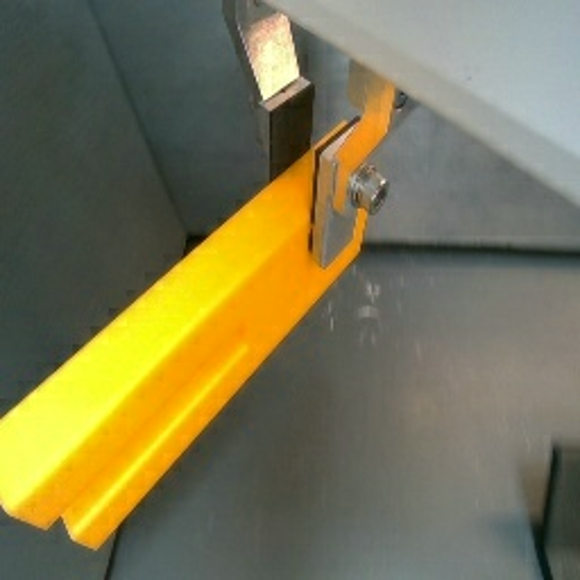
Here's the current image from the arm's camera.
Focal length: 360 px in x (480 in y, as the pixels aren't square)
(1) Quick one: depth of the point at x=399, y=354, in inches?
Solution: Approx. 8.9 in
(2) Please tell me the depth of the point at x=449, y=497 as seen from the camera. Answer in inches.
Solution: Approx. 7.3 in
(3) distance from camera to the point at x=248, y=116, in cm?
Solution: Approx. 25.4 cm
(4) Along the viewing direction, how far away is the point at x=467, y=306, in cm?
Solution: Approx. 24.2 cm
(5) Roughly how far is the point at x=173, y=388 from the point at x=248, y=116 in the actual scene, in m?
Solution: Approx. 0.175 m
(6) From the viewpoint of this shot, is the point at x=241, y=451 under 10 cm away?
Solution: No
